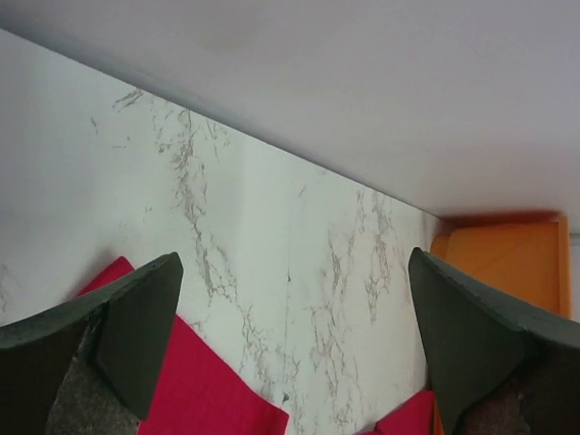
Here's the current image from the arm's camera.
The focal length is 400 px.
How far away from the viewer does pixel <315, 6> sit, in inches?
around 5.2 in

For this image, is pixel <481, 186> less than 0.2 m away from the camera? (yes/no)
no

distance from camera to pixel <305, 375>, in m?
around 0.303 m

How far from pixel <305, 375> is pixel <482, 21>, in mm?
around 257 mm

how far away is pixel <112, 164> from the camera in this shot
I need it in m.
around 0.180 m

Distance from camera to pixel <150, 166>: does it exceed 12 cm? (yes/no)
yes

